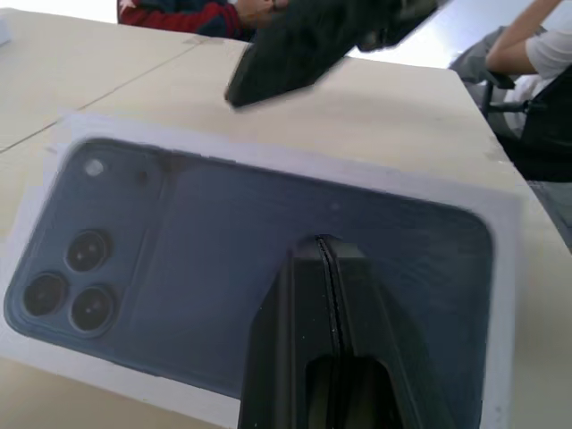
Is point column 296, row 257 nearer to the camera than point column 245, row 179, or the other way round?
Point column 296, row 257

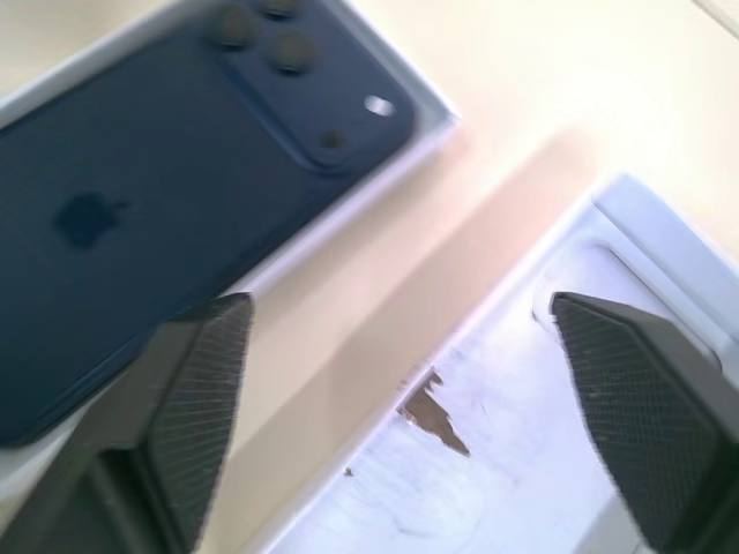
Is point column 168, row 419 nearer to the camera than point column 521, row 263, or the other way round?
Point column 168, row 419

